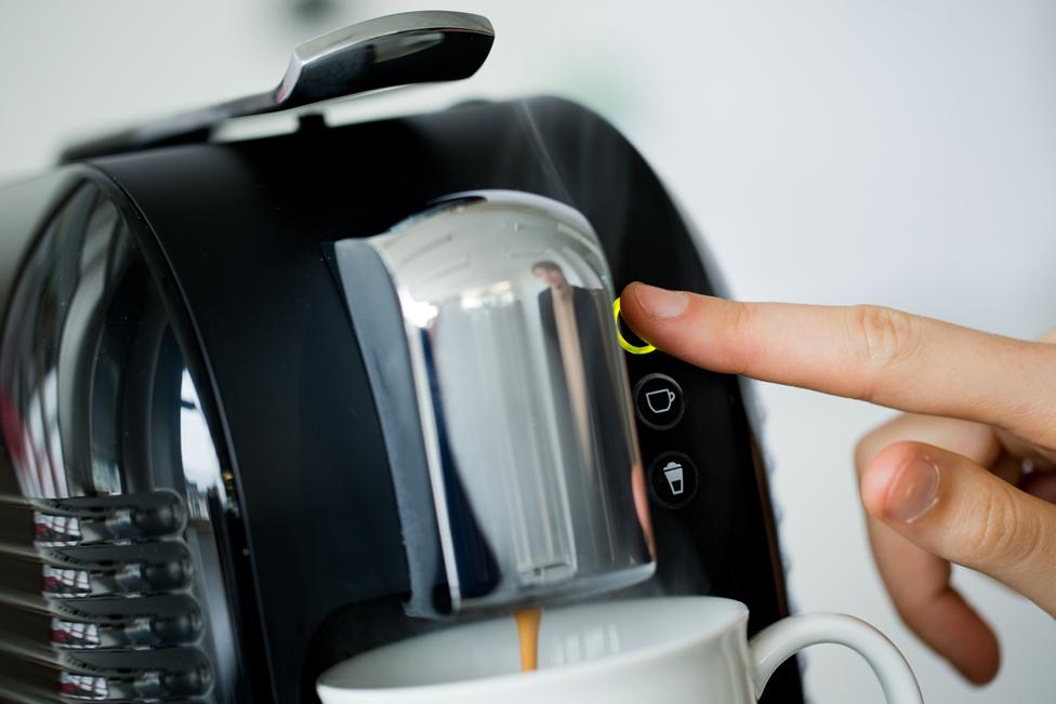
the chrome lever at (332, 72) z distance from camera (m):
0.340
